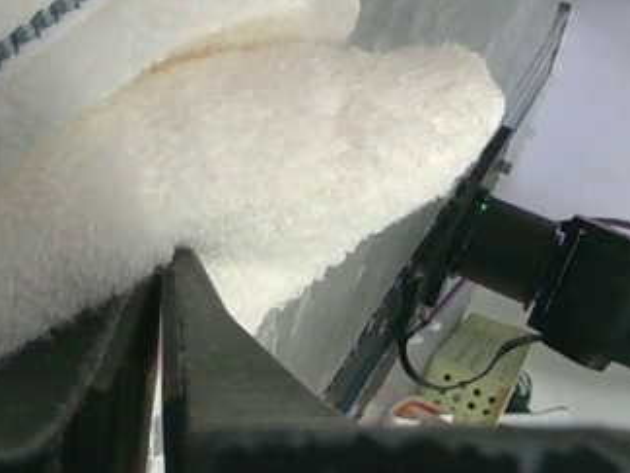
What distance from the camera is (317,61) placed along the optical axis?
15.5 cm

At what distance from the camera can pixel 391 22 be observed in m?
0.298

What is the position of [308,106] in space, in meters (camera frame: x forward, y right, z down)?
(0.147, -0.001, -0.023)

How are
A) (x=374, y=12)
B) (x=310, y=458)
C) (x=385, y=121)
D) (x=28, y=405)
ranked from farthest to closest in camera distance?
(x=374, y=12)
(x=385, y=121)
(x=28, y=405)
(x=310, y=458)

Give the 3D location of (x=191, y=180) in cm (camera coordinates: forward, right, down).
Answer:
(13.1, -2.0, -0.9)

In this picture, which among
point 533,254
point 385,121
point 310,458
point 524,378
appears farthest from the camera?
point 524,378

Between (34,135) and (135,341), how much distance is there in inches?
1.37

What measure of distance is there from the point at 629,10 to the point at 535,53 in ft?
0.447

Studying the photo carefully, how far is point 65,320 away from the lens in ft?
0.342

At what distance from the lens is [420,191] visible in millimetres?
162

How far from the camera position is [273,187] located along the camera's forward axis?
0.141 metres

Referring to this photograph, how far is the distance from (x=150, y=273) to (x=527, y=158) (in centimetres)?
83.3

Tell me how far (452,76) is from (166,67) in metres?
0.060

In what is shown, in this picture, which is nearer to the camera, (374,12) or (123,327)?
(123,327)

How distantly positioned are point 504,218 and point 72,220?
0.513m

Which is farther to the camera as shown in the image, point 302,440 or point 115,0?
point 115,0

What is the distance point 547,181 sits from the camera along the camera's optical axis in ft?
3.027

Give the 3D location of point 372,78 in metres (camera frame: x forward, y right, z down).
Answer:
(0.158, 0.010, -0.030)

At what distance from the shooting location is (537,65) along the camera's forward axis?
745mm

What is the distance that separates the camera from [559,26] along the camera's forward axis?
769 millimetres

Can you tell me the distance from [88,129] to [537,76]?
0.708 meters

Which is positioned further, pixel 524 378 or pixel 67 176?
pixel 524 378

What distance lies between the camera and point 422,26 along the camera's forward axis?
33.9 centimetres
